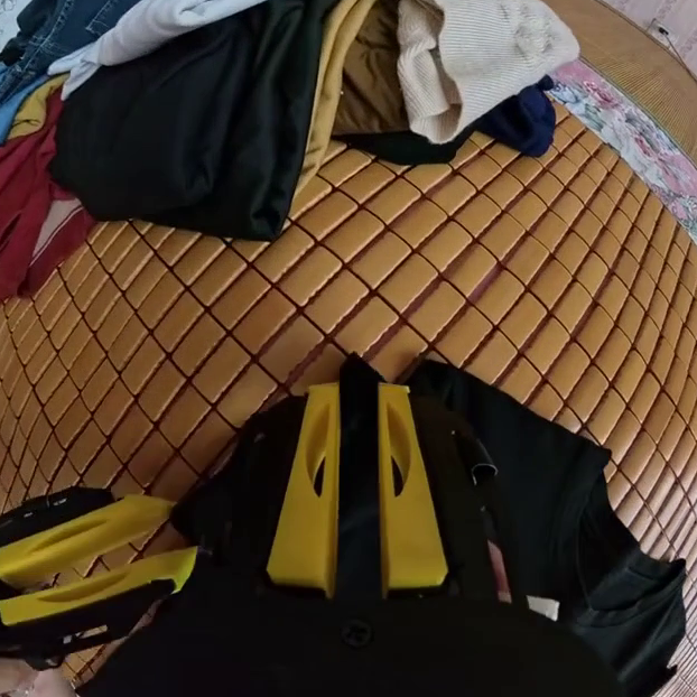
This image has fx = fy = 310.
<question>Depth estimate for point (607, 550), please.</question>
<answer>roughly 14.2 cm</answer>
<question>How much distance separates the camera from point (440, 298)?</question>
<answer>roughly 19.2 cm</answer>
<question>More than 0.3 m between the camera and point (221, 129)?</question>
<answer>no</answer>
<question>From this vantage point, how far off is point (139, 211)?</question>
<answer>roughly 18.2 cm</answer>
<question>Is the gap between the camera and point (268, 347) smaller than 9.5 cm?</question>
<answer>no</answer>
